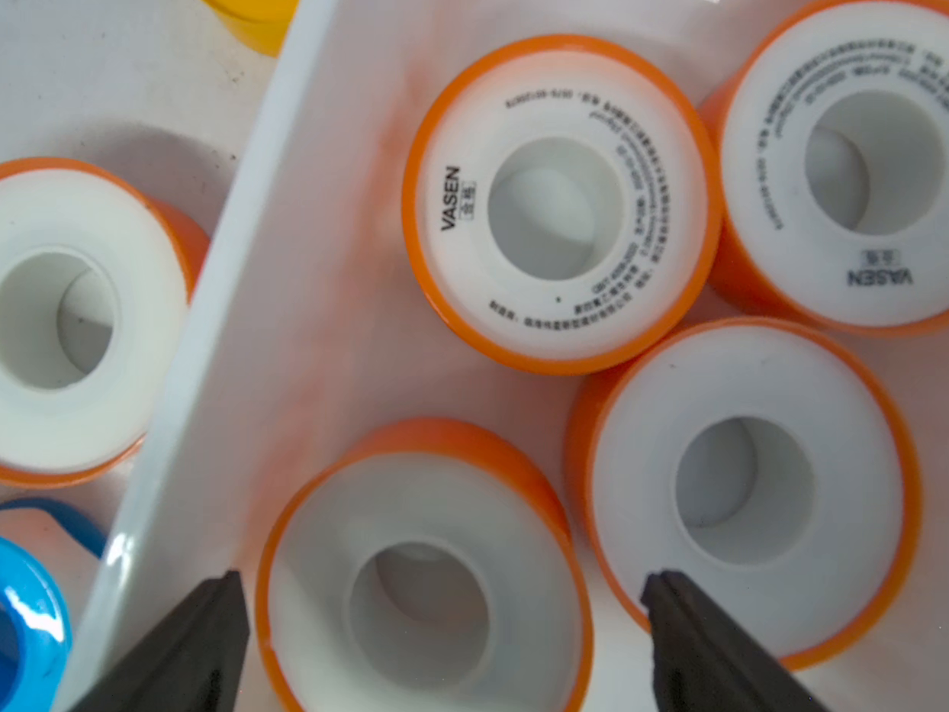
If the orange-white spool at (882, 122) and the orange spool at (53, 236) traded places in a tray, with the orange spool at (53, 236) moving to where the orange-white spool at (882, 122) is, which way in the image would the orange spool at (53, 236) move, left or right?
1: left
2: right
2
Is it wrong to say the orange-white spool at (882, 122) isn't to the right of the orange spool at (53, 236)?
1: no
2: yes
2
